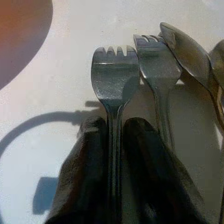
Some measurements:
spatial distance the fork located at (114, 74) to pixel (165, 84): 2.9 centimetres
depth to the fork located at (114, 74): 11.2 centimetres
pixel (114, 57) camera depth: 11.8 centimetres
